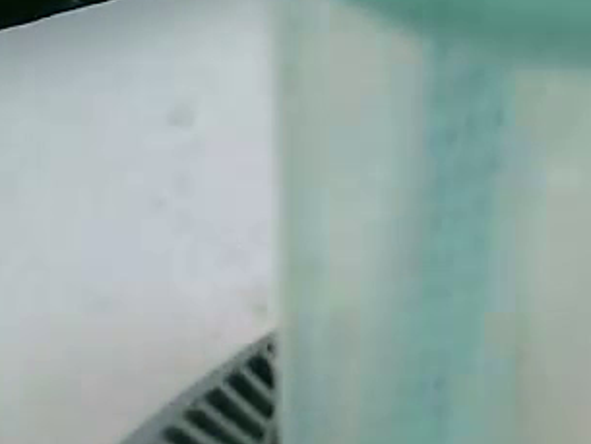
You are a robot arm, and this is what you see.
> From this vantage point, how far off is pixel (196, 338)?
Roughly 28.1 cm from the viewpoint.
> Estimate depth: pixel (243, 223).
Estimated at 31.5 cm.
> Now find how far pixel (84, 187) is from pixel (61, 22).
Estimated: 12.5 cm.
> For this image, is the camera closer to pixel (84, 187) or not, when compared with pixel (223, 282)? Write 1 for yes and 0 for no.
0
> Is pixel (204, 138) at a shallower depth than pixel (61, 22)? Write 1 for yes and 0 for no.
1
> Depth estimate for pixel (80, 28), please.
Approximately 42.4 cm.
> Next, the distance between pixel (204, 138) and pixel (243, 223).
My estimate is 5.4 cm.
> Using depth, how far is pixel (223, 282) from pixel (196, 338)?
I get 2.3 cm.
